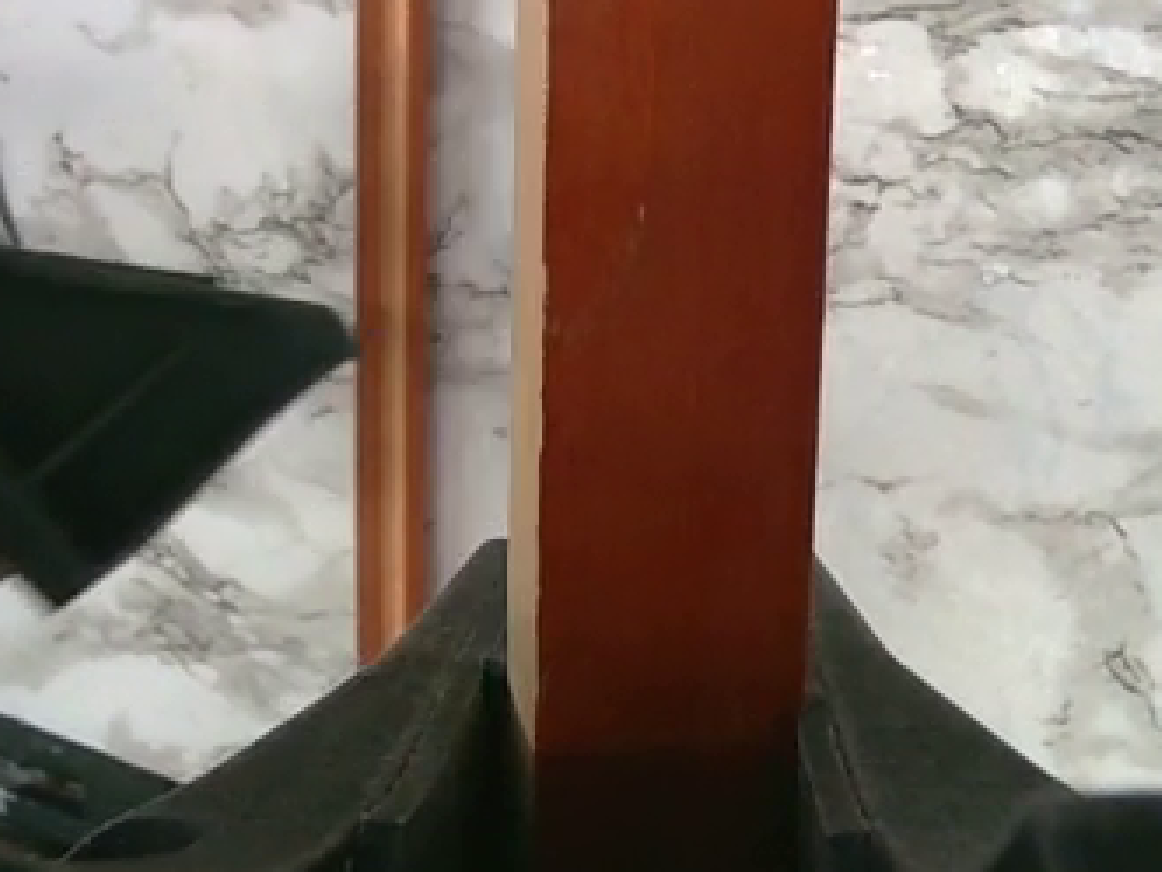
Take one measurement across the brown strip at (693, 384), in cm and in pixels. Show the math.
Real span ~ 2.0 cm
Endpoints: (519, 382), (817, 387)
Span in the image = sqrt((817 - 519)**2 + (387 - 382)**2) = 298 px
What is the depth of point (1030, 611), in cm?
34.7
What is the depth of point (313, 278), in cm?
43.0
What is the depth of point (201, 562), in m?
0.467
